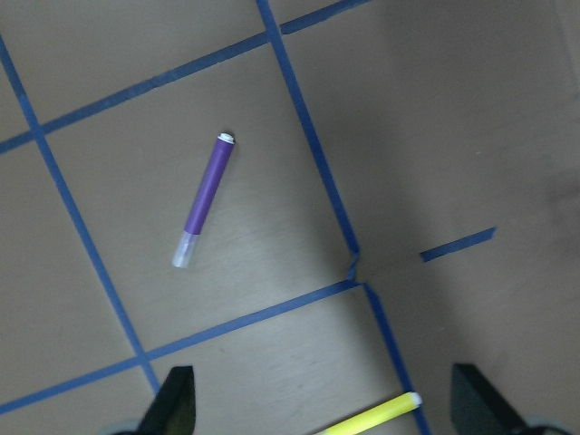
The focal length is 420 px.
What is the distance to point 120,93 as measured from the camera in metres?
0.387

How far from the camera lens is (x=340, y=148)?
15.21 inches

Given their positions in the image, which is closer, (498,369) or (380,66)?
(380,66)

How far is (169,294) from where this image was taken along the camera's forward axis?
41.4cm

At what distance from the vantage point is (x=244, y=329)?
41.6 centimetres

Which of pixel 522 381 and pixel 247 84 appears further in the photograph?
pixel 522 381

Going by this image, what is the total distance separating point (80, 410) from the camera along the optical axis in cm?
43.6

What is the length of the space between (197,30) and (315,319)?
0.292 metres

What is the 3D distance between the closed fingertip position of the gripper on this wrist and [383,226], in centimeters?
25.1

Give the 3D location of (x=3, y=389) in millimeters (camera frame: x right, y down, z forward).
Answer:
(-304, 180, 436)

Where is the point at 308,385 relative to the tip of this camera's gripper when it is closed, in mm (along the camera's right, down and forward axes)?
(3, 111, 261)

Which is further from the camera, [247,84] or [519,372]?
[519,372]

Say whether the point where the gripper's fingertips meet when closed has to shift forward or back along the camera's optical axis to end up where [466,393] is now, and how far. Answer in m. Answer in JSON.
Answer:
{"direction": "back", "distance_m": 0.028}

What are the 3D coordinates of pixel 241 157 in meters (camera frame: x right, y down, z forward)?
(-0.049, -0.056, 0.391)

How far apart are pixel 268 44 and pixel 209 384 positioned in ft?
1.099

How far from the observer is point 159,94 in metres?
0.386

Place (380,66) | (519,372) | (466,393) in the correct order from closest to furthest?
(466,393)
(380,66)
(519,372)

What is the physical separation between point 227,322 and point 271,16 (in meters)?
0.289

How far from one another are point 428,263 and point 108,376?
0.341 metres

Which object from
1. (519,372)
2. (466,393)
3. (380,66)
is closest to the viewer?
(466,393)

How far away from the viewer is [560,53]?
367 millimetres

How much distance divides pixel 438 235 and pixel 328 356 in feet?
0.524

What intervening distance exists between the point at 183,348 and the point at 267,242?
0.139 metres

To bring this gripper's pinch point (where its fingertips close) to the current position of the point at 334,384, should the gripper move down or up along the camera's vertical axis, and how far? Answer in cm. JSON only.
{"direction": "down", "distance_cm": 11.0}

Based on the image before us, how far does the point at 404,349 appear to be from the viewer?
16.23 inches

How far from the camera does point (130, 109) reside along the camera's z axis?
0.389 meters

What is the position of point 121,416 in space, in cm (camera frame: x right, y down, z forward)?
(-17.9, 20.8, 43.5)
